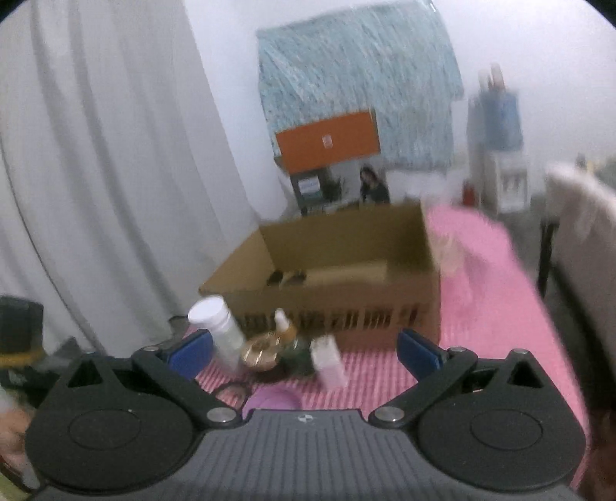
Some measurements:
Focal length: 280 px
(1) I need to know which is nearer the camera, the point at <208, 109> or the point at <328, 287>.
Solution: The nearer one is the point at <328, 287>.
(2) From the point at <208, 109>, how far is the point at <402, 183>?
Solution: Close to 50.8 inches.
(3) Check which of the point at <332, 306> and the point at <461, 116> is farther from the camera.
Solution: the point at <461, 116>
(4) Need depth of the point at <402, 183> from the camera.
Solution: It's roughly 70.6 inches from the lens.
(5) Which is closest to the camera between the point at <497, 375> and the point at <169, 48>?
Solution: The point at <497, 375> is closest.
